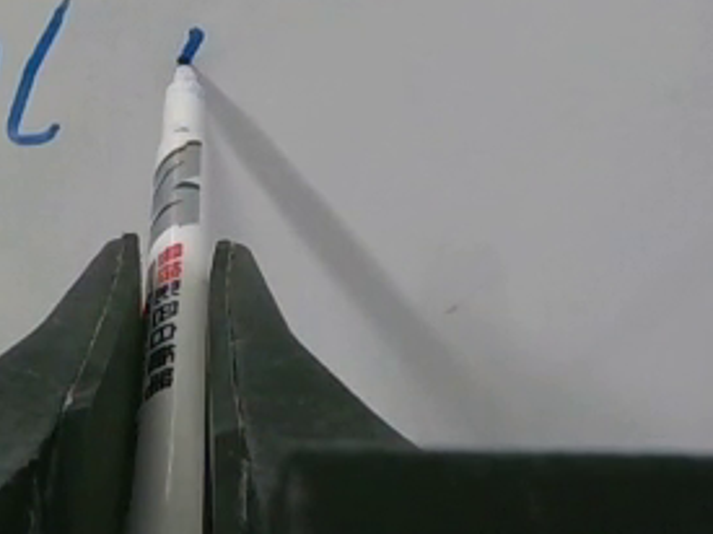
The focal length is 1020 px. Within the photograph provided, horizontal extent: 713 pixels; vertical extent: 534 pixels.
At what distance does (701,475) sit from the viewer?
3.7 cm

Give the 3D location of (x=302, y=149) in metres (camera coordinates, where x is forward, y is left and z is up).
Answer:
(0.221, 0.012, 0.026)

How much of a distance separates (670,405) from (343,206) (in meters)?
0.10

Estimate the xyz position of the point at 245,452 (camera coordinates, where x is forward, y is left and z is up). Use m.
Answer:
(0.080, 0.009, -0.014)

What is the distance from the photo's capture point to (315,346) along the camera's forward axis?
0.826 ft

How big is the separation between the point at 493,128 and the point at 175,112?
6.9cm

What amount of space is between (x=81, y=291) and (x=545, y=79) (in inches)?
4.84

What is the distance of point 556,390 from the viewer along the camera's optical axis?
10.20 inches

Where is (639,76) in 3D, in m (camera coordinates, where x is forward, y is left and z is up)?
(0.212, -0.056, 0.039)

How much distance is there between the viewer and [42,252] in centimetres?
23.6

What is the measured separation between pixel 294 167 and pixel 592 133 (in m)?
0.06

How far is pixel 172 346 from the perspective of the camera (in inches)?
5.05

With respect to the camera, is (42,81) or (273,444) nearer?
(273,444)

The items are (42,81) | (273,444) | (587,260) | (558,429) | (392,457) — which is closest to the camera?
(392,457)

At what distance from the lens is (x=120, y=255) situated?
13.8 centimetres

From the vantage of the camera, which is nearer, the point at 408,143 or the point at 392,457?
the point at 392,457

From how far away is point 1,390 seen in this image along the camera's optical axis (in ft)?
0.30

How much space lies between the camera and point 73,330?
10.6 centimetres

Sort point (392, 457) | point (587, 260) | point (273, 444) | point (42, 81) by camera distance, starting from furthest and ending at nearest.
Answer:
point (587, 260), point (42, 81), point (273, 444), point (392, 457)

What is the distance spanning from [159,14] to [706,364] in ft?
0.49

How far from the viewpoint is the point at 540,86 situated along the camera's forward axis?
213mm

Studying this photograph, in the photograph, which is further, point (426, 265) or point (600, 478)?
point (426, 265)
